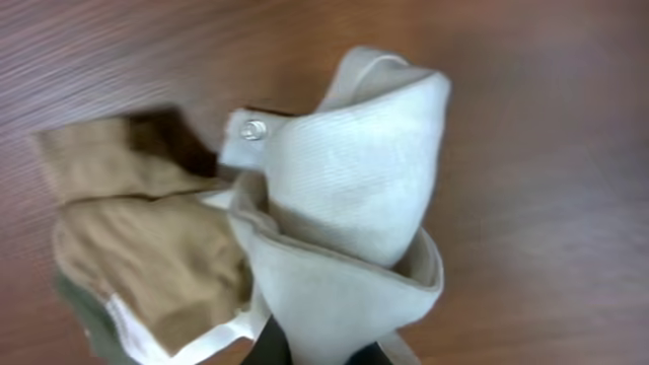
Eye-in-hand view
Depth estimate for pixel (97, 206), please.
14.7 cm
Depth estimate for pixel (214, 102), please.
15.2 cm
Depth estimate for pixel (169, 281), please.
14.5 cm
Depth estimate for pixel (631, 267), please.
16.2 cm
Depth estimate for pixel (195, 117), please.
15.5 cm
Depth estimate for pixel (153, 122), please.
15.7 cm
